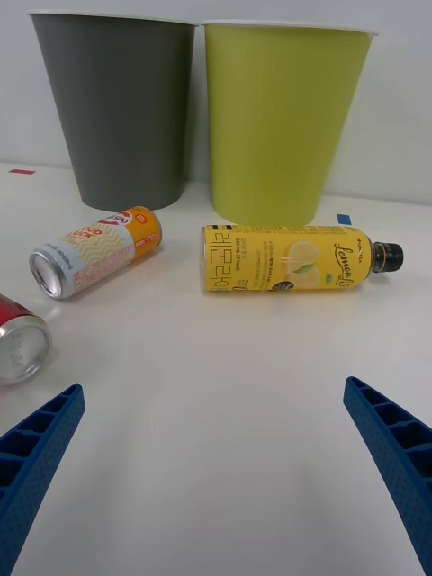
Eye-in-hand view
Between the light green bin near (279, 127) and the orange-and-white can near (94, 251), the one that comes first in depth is the orange-and-white can.
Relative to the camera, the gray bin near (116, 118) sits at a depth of 42.9 centimeters.
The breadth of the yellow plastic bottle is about 6.2 centimeters.
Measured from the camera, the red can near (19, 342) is 23.8 centimeters away.
